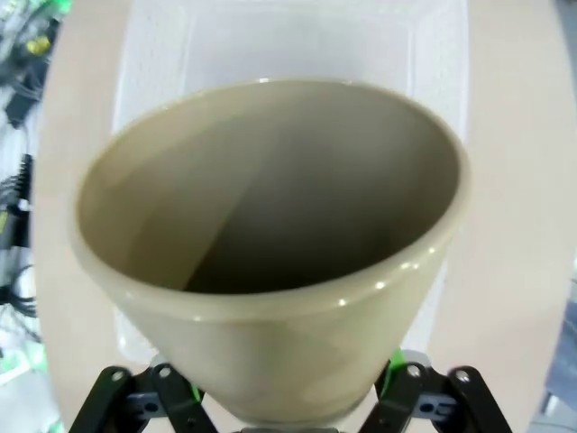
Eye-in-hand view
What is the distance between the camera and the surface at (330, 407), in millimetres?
86 mm

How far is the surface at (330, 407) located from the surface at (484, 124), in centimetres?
28 cm

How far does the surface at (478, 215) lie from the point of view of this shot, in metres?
0.26 m

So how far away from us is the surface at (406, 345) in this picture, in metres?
0.27 m

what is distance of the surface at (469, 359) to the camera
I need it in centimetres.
27 cm

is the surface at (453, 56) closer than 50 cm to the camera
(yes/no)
yes

